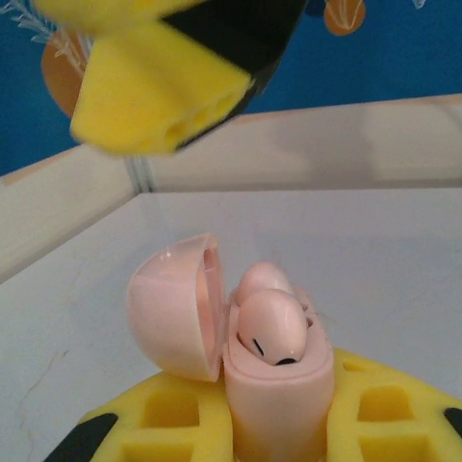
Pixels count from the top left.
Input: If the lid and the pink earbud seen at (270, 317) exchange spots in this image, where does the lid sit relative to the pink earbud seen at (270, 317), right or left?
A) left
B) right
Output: B)
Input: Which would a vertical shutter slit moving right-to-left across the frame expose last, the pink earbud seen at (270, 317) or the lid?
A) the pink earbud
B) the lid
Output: B)
